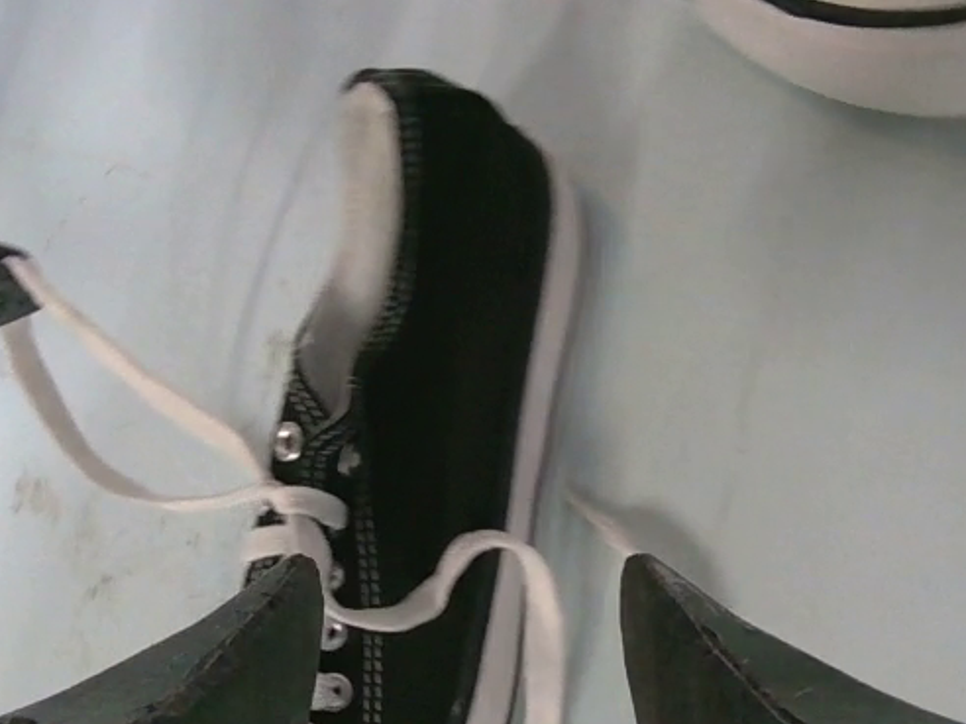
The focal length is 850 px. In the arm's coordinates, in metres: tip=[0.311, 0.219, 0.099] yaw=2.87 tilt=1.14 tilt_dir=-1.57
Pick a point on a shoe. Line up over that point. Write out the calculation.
Shoe: at (397, 471)
Going straight down, the gripper lands at: (643, 585)
Error right in the picture ≈ -0.046 m
Error up in the picture ≈ 0.029 m
Picture right, in the arm's axes = (cos(yaw), sin(yaw)) = (cos(2.87), sin(2.87)) = (-0.963, 0.268)
Picture up, in the arm's axes = (-sin(yaw), cos(yaw)) = (-0.268, -0.963)
Move = error right × picture right + error up × picture up = -0.046 × (-0.963, 0.268) + 0.029 × (-0.268, -0.963) = (0.037, -0.040) m
New position = tip + move = (0.311, 0.219) + (0.037, -0.040) = (0.348, 0.179) m
Distance to move = √(0.037² + (-0.040)²) = 0.054 m
Lined up before moving (within 0.02 m)? 0.054 ≥ 0.02, so no
